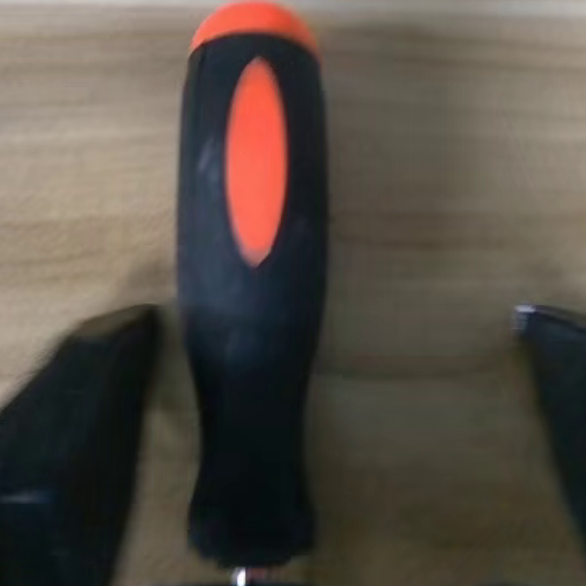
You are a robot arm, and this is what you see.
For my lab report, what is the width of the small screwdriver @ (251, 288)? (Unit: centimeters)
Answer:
approx. 2.2 cm
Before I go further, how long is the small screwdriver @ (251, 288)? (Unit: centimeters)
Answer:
approx. 8.5 cm
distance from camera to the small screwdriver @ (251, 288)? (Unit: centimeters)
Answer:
approx. 9.1 cm
